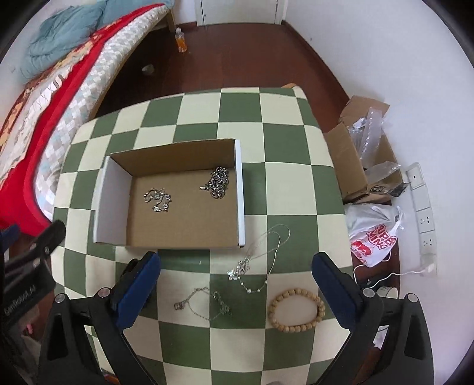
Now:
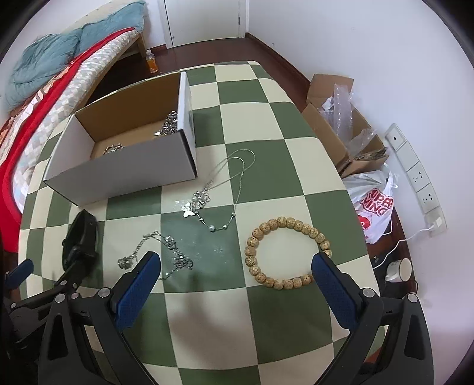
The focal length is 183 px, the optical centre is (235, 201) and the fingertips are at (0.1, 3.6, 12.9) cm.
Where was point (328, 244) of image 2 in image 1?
[324, 308]
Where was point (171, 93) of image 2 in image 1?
[222, 153]
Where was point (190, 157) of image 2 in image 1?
[238, 237]
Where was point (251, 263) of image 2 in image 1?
[271, 315]
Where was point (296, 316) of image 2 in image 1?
[292, 347]
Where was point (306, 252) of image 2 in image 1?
[308, 312]
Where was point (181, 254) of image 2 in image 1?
[225, 306]
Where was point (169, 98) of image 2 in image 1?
[219, 157]
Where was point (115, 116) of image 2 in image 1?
[158, 162]
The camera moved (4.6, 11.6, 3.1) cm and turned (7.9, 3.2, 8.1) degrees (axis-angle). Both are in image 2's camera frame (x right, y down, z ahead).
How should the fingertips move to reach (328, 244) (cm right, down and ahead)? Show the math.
Same point in image 1: (324, 308)
Lens distortion: too large to triangulate
Depth by eye ≈ 15.3 cm
Right of the camera ≈ 8.7 cm
Down from the camera ≈ 4.0 cm
Offset = (right, down, depth) - fingertips = (8.7, 4.0, 15.3) - (0.1, 3.6, 12.9) = (8.6, 0.4, 2.4) cm
Between the fingers? no
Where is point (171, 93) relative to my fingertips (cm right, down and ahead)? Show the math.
Same point in image 1: (222, 153)
Lens distortion: too large to triangulate
Depth by eye ≈ 19.8 cm
Right of the camera ≈ -8.4 cm
Down from the camera ≈ -14.1 cm
Offset = (right, down, depth) - fingertips = (-8.4, -14.1, 19.8) - (0.1, 3.6, 12.9) = (-8.5, -17.7, 6.9) cm
Between the fingers? no
